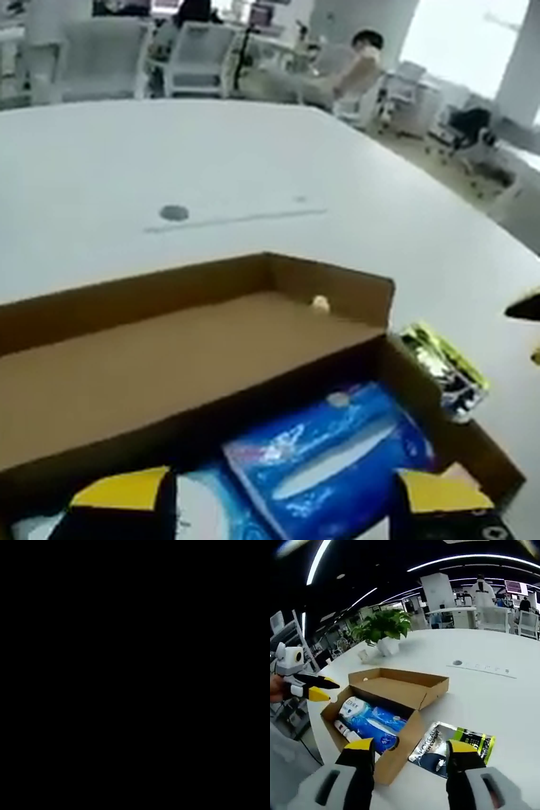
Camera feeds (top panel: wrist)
Measure how far the white table at (121,188) and the spot at (396,143) are from each other. [centimeters] No need to be exact. Format: JSON
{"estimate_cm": 426}
Measure how far the spot at (218,336) and the spot at (192,158) are from each other. [centimeters] No need to be exact. Format: JSON
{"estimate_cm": 47}
Measure how far the spot at (533,48) and the spot at (334,455) are from each other. [centimeters] No need to be exact. Format: JSON
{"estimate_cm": 570}
Measure how far the spot at (464,50) and the spot at (207,457) are from each other. [centimeters] No need to be exact. Format: JSON
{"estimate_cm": 594}
